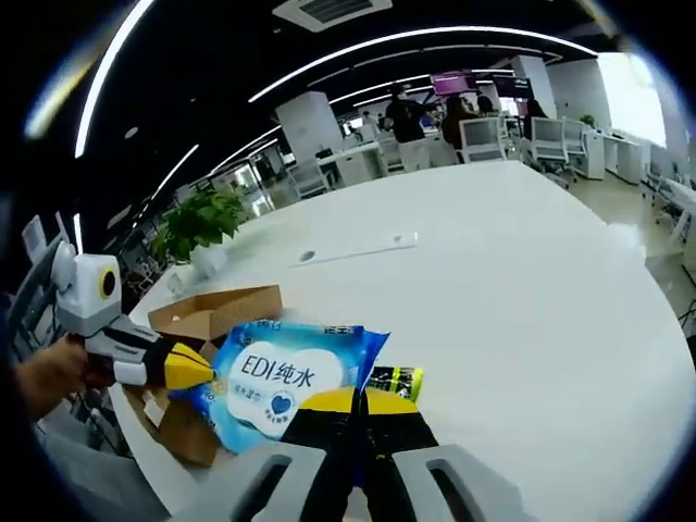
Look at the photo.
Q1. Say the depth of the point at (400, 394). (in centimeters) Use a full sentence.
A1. The point at (400, 394) appears at a camera distance of 20.7 centimeters.

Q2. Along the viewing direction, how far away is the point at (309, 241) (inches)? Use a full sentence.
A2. Relative to the camera, the point at (309, 241) sits at a depth of 23.8 inches.

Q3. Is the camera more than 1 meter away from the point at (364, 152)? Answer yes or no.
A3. yes

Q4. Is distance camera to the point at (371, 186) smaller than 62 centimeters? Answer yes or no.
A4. no

